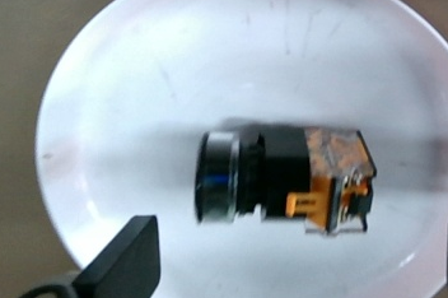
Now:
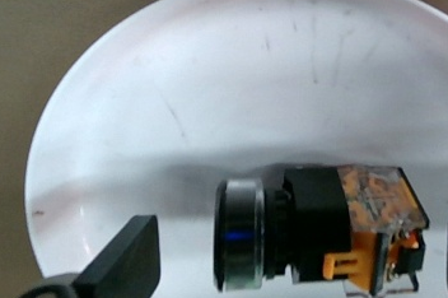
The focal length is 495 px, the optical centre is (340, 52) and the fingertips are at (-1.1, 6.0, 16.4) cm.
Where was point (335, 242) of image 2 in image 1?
[297, 184]
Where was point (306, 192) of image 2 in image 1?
[275, 144]
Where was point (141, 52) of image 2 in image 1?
[140, 22]
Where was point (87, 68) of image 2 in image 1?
[92, 34]
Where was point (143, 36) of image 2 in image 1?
[141, 8]
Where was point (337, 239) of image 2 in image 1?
[298, 182]
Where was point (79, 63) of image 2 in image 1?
[87, 28]
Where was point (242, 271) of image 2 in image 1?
[217, 204]
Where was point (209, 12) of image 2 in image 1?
out of view
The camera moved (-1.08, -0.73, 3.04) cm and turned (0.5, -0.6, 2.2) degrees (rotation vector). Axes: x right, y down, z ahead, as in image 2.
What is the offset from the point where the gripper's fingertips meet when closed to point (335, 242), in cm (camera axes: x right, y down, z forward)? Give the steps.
Match in image 1: (297, 184)
Lens distortion: small
With the camera's turn undone = (297, 184) rotated by (-0.5, 0.6, -2.2) degrees = (307, 190)
Disparity in y = 190 − 242 = -52 px
Pixels from centre = 190 − 52 = 138 px
Depth = (focal length × move down − pixels from centre × move ahead) / disparity = (495 × (-0.73) − 138 × 3.04) / (-52) = (-361.35 − 419.52) / (-52) = -780.87 / (-52) = 15.0 cm
Right of the camera = (x − centre x) × depth / focal length = (335 − 340) × 15.0 / 495 = -0.2 cm
Down from the camera = (y − centre y) × depth / focal length = (242 − 52) × 15.0 / 495 = 5.8 cm
From the fingertips = (right, down, depth) − fingertips = (-0.2, 5.8, 15.0) − (-1.1, 6.0, 16.4) = (0.9, -0.2, -1.4) cm
Would closing now pinch that exact spot? yes
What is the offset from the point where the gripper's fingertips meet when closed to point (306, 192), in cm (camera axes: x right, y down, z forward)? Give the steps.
Match in image 1: (275, 144)
Lens distortion: small
With the camera's turn undone = (275, 144) rotated by (-0.5, 0.6, -2.2) degrees = (284, 151)
Disparity in y = 151 − 192 = -41 px
Pixels from centre = 151 − 52 = 99 px
Depth = (focal length × move down − pixels from centre × move ahead) / disparity = (495 × (-0.73) − 99 × 3.04) / (-41) = (-361.35 − 300.96) / (-41) = -662.31 / (-41) = 16.2 cm
Right of the camera = (x − centre x) × depth / focal length = (306 − 340) × 16.2 / 495 = -1.1 cm
Down from the camera = (y − centre y) × depth / focal length = (192 − 52) × 16.2 / 495 = 4.6 cm
From the fingertips = (right, down, depth) − fingertips = (-1.1, 4.6, 16.2) − (-1.1, 6.0, 16.4) = (0.0, -1.4, -0.2) cm
Would closing now pinch that exact spot? maybe
